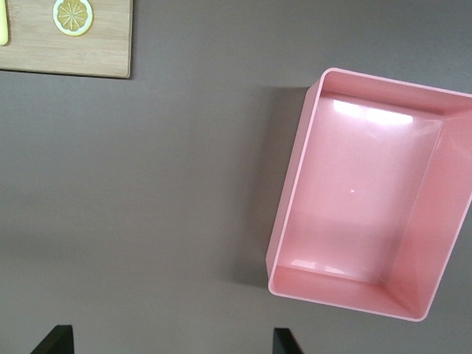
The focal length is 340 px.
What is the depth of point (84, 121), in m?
0.554
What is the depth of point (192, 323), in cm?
62.7
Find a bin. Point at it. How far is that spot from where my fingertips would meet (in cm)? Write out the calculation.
Where the fingertips would meet: pixel (176, 334), depth ≈ 16.4 cm
Bin: pixel (336, 288), depth ≈ 55.1 cm
Ahead = object depth - fingertip depth = 55.1 - 16.4 = 38.7 cm
Right of the fingertips ≈ 23.7 cm
Down from the fingertips ≈ 6.8 cm
Total distance = √(ahead² + right² + down²) = √(38.7² + 23.7² + 6.8²) = 45.9 cm
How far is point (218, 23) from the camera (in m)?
0.511
